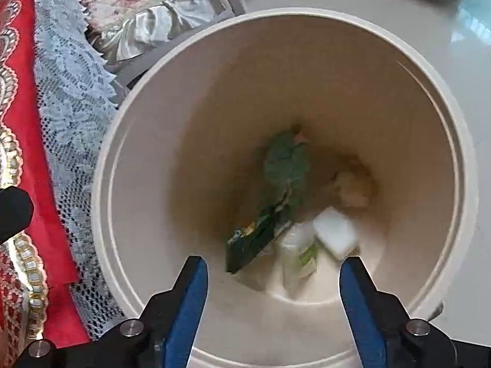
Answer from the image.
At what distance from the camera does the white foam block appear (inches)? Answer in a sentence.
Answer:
The z-distance from the camera to the white foam block is 15.5 inches.
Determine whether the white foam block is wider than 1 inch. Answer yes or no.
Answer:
Yes.
